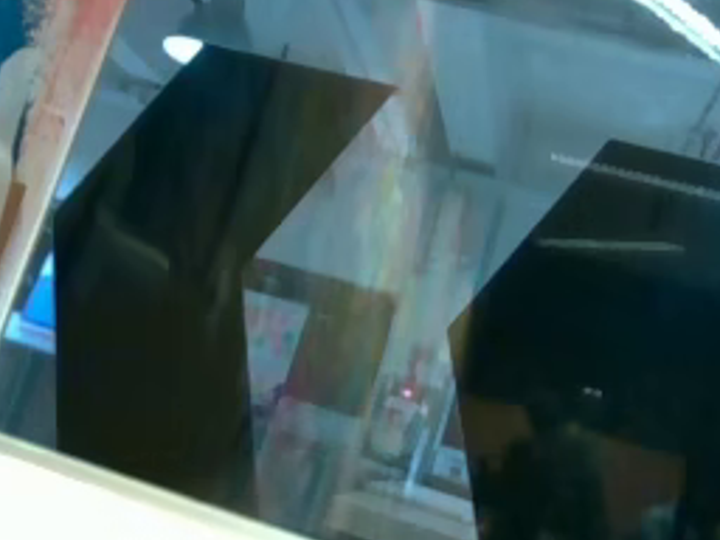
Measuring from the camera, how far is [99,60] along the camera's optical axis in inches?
36.65

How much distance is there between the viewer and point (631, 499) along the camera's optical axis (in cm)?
77.9

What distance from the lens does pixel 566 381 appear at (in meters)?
0.808

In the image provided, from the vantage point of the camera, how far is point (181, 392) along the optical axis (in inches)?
34.01

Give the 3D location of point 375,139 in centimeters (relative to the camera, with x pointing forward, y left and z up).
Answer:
(88.1, -1.5, 12.7)

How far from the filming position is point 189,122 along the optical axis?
0.913m

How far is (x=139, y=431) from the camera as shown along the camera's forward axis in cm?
86.3

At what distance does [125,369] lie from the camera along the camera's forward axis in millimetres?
877

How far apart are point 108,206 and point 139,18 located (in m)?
0.201

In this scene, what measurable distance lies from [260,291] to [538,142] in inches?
11.73

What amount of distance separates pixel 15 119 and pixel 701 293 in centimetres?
63.5

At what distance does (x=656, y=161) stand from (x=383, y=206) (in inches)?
10.09

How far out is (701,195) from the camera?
2.701ft

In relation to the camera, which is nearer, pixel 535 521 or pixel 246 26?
pixel 535 521

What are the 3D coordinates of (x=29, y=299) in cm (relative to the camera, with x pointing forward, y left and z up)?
(89.6, 32.1, -2.8)

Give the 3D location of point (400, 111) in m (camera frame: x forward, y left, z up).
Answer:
(0.882, -0.040, 0.154)

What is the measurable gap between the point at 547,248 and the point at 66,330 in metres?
0.466

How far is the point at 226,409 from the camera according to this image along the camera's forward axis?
2.802 feet

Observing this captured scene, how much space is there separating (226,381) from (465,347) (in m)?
0.224

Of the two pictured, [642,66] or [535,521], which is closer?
[535,521]

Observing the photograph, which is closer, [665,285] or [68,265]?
[665,285]
